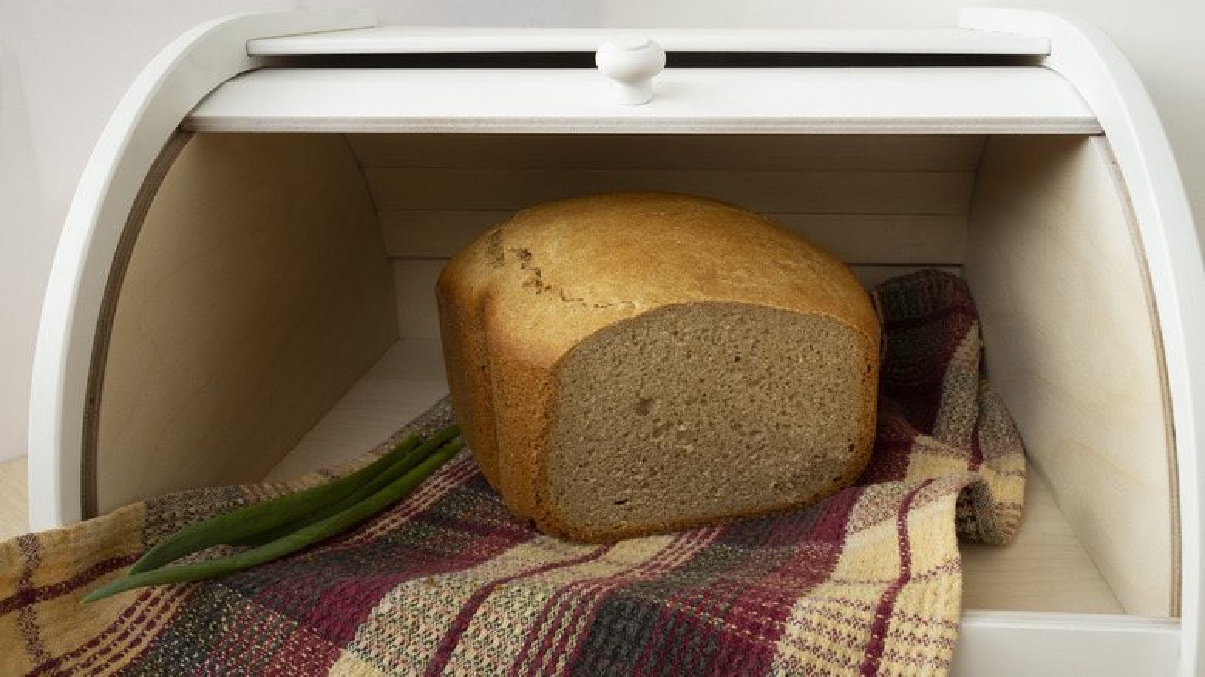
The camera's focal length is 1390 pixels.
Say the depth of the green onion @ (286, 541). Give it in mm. Its depth is about 469 mm.
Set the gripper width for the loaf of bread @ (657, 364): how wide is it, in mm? roughly 120 mm
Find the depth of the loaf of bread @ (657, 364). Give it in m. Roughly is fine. 0.48 m or so.
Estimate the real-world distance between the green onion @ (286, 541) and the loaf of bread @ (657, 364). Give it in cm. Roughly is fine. Looks like 14 cm.
